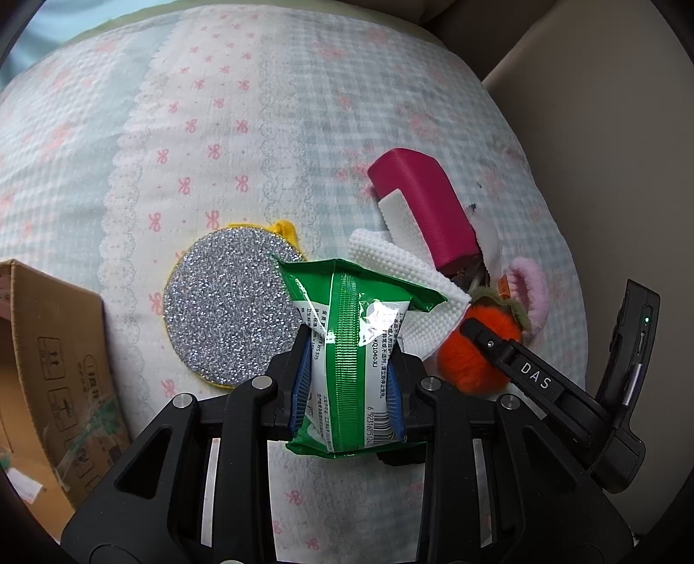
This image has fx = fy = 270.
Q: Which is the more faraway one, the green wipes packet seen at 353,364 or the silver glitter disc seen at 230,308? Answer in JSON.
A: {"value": "silver glitter disc"}
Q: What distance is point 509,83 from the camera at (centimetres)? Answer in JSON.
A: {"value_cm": 46.2}
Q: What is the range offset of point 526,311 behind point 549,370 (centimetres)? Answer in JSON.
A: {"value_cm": 11.1}
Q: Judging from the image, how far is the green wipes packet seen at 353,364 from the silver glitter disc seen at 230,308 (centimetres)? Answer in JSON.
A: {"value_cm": 9.7}
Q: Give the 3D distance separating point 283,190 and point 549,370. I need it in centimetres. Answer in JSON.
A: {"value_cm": 21.6}
